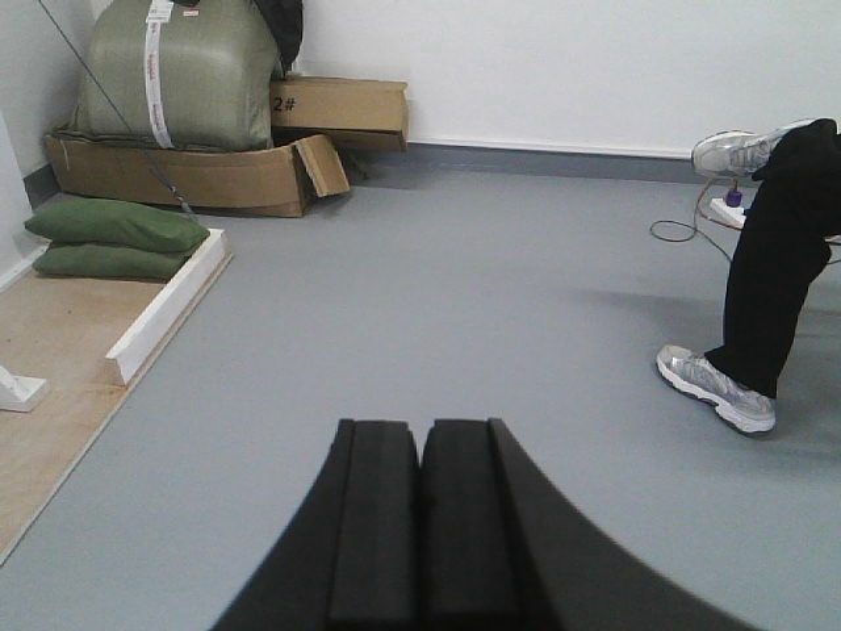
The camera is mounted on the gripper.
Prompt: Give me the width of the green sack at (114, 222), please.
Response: roughly 4.9 in

